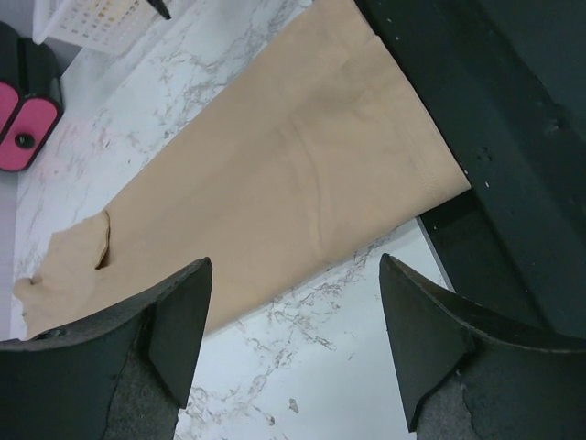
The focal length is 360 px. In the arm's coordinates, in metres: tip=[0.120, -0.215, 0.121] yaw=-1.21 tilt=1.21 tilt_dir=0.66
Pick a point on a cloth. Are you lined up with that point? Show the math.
Cloth: at (271, 187)
Going straight down, the gripper lands at: (401, 280)
Gap right in the picture: about -0.108 m
Gap up in the picture: about 0.084 m
Picture right, in the arm's axes = (cos(yaw), sin(yaw)) = (cos(-1.21), sin(-1.21)) = (0.353, -0.936)
Picture up, in the arm's axes = (-sin(yaw), cos(yaw)) = (0.936, 0.353)
Move = gap right * picture right + gap up * picture up = -0.108 * (0.353, -0.936) + 0.084 * (0.936, 0.353) = (0.041, 0.131) m
New position = tip + move = (0.120, -0.215) + (0.041, 0.131) = (0.161, -0.084) m
Length of the move = sqrt(0.041^2 + 0.131^2) = 0.137 m
Lined up (within 0.02 m)? 0.137 >= 0.02, so no
